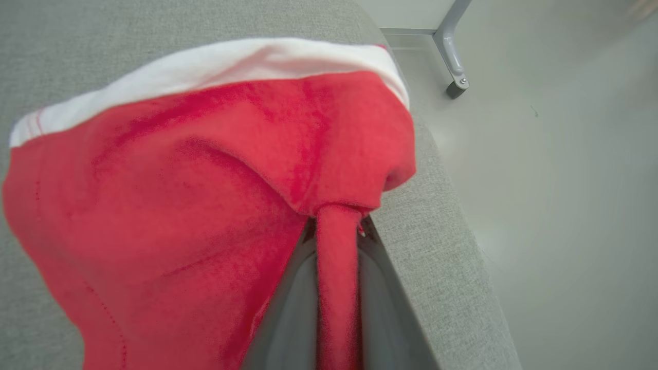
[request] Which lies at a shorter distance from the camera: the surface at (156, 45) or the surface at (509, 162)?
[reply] The surface at (156, 45)
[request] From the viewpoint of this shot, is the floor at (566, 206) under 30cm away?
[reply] No
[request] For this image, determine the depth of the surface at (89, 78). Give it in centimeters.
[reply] Around 16.2cm
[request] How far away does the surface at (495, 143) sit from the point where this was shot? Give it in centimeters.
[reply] Around 58.3cm
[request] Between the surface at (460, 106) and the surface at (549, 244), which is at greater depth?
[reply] The surface at (460, 106)
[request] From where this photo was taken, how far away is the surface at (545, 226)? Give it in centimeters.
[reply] Around 51.8cm
